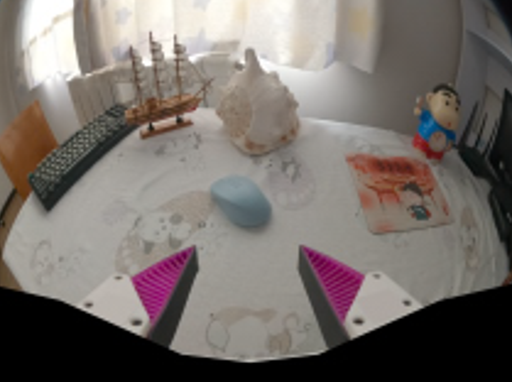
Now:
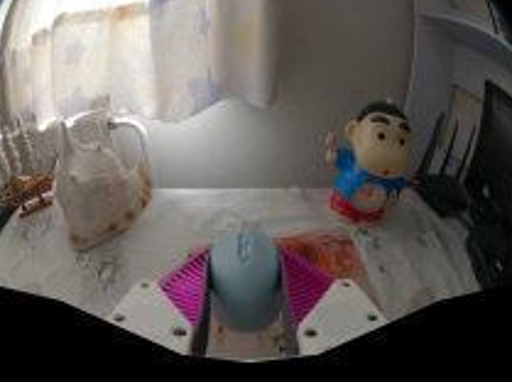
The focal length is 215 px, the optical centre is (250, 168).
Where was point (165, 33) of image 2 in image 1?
[313, 5]
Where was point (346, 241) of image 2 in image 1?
[426, 165]
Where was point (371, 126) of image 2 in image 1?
[441, 97]
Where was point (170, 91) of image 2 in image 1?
[313, 48]
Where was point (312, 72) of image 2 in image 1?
[397, 53]
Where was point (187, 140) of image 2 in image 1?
[302, 88]
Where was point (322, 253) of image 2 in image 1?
[416, 169]
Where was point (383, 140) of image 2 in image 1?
[447, 106]
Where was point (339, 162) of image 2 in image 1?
[422, 116]
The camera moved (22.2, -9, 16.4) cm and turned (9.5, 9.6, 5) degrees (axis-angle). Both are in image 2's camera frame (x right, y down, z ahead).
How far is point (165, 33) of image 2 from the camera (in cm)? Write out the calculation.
Same point in image 1: (313, 5)
Lens distortion: too large to triangulate
Estimated depth ≈ 34.0 cm
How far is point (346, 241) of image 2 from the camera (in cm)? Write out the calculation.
Same point in image 1: (426, 165)
Lens distortion: too large to triangulate
Estimated depth ≈ 32.0 cm
